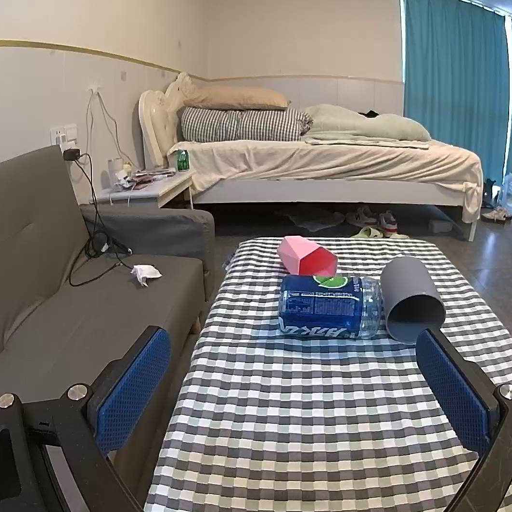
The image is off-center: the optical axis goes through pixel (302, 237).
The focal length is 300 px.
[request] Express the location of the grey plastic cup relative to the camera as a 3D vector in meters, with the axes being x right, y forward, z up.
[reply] (0.156, 0.359, -0.078)
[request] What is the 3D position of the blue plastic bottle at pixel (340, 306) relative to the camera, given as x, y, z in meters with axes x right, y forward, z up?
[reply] (0.050, 0.304, -0.065)
